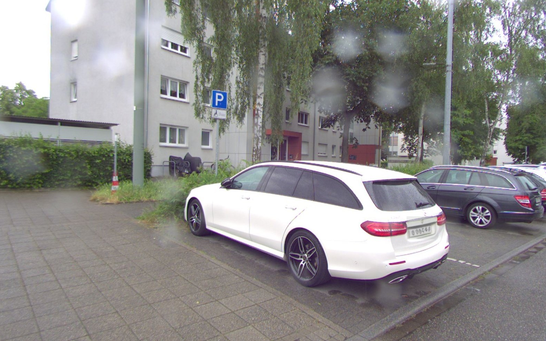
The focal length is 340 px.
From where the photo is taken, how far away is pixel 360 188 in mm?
3940

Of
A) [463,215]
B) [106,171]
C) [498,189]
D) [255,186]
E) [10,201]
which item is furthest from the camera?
[106,171]

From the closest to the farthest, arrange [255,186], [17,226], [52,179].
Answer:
[255,186] → [17,226] → [52,179]

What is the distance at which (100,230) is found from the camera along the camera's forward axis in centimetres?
640

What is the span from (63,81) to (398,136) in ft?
176

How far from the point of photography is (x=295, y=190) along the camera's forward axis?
4.57m

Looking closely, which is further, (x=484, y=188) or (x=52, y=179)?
(x=52, y=179)

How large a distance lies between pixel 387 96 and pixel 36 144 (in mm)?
21549

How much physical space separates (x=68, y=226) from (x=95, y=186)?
14.6 feet

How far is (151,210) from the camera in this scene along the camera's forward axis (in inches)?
295

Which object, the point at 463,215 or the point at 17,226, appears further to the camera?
the point at 463,215

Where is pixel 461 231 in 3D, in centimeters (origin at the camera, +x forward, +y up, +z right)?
(756, -130, 420)

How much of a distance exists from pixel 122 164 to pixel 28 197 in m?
3.72

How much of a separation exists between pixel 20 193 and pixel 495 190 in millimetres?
13032

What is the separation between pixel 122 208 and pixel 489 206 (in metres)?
8.88

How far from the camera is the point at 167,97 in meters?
19.8

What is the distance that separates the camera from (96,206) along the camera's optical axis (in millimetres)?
8699

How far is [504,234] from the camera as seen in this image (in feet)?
24.4

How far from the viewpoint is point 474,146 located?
157 feet

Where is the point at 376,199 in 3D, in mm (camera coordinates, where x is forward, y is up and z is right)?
(3852, -309, 1170)

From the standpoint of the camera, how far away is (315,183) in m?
4.36

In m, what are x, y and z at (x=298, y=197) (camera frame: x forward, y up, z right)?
(4.51, -0.34, 0.33)
